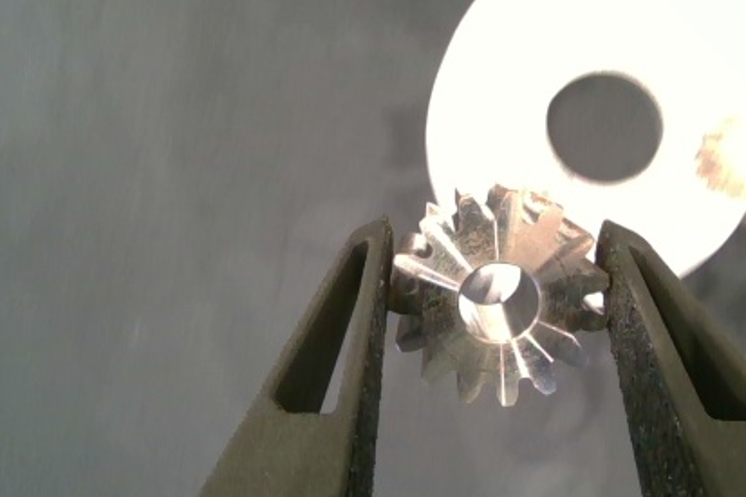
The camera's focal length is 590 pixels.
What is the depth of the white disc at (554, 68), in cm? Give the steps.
Actual span ≈ 11.1 cm
Opposite edges: (454, 38), (724, 119)
Span in pixels = √((724 − 454)² + (119 − 38)²) = 282 px
Depth = focal length × actual span / span in pixels = 590 × 11.1 / 282 = 23.2 cm
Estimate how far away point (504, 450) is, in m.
0.275
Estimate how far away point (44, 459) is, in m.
0.268
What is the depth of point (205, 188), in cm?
24.1
